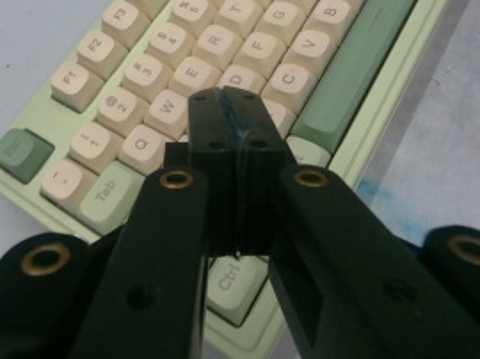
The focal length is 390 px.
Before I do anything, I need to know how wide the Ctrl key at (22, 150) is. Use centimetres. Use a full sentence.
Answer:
From the image, the width of the Ctrl key at (22, 150) is estimated at 2.0 cm.
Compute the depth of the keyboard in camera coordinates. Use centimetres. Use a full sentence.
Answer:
The camera sees the keyboard at a depth of 16.6 cm.
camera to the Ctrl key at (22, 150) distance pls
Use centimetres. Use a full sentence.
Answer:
The estimated depth of the Ctrl key at (22, 150) from the camera is 15.8 cm.
